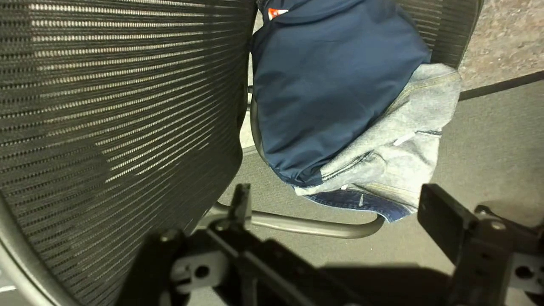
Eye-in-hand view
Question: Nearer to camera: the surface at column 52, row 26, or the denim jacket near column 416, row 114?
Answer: The surface at column 52, row 26.

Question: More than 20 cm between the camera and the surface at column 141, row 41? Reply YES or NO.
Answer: YES.

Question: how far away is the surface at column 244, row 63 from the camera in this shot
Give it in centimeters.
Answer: 59.0 cm.

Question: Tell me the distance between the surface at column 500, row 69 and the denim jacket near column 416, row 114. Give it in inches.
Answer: 31.8 in.

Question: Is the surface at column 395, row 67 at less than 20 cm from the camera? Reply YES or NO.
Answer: NO.

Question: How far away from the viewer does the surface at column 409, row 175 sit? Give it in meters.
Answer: 0.645 m.

